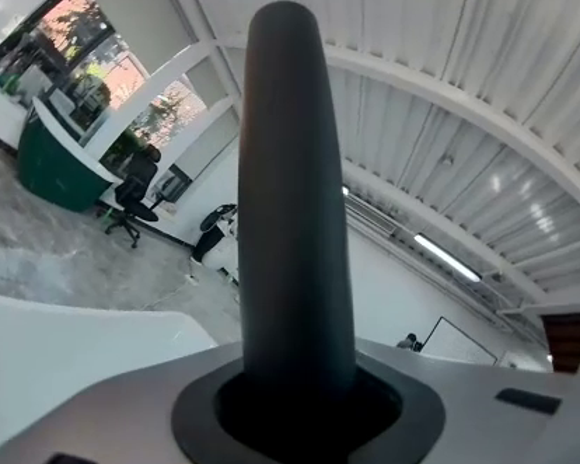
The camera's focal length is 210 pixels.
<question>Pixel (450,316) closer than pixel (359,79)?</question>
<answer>no</answer>
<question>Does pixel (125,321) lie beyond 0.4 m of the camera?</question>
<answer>yes</answer>
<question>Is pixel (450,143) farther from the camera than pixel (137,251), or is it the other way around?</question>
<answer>pixel (137,251)</answer>
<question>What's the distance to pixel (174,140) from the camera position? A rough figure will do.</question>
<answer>around 2.9 m</answer>
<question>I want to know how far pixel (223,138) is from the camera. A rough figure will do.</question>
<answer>around 3.6 m</answer>
